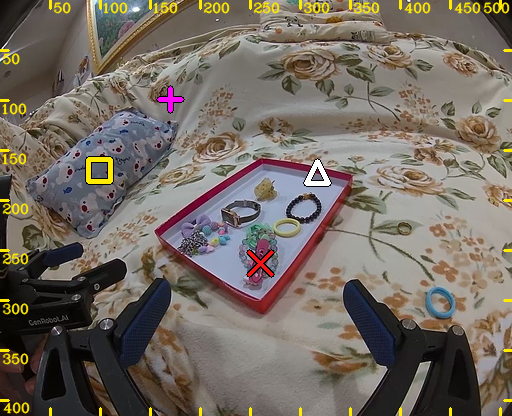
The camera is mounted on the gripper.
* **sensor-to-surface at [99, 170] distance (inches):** 19.5
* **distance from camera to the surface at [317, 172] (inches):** 15.5
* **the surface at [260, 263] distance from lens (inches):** 9.3
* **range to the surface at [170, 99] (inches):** 28.3
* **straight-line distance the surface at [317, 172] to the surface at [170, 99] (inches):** 26.9
